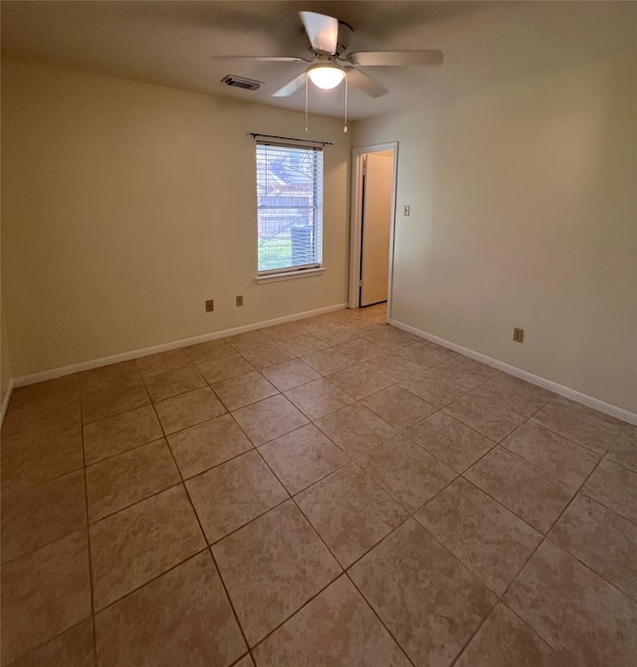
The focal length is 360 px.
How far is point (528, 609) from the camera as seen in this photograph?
1335mm

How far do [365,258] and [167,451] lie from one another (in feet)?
11.7

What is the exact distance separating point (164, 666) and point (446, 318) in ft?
11.1

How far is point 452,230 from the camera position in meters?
3.50

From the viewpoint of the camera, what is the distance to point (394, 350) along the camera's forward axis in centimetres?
366

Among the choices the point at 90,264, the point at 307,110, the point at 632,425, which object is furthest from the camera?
the point at 307,110

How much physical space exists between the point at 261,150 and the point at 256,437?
2.97 m

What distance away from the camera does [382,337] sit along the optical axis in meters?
4.00

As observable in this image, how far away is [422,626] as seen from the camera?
4.19ft

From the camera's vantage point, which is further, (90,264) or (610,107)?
(90,264)

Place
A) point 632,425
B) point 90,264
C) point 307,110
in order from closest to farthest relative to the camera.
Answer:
point 632,425
point 90,264
point 307,110

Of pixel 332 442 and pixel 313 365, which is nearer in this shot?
pixel 332 442

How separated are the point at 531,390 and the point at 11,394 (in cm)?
409

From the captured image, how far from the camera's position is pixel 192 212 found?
348cm

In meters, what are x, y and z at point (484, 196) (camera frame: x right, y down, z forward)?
(1.44, -1.19, 3.16)

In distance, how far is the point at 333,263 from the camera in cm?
471

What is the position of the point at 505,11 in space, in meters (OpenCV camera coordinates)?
(0.93, -1.61, 1.82)

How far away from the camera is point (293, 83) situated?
7.91 feet

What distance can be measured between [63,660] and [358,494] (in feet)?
4.12

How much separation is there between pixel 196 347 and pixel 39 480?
1.92 metres

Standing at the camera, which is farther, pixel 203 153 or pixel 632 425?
pixel 203 153

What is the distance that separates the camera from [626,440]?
231 centimetres

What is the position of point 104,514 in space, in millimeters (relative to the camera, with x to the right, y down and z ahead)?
(-1019, 858, 1726)
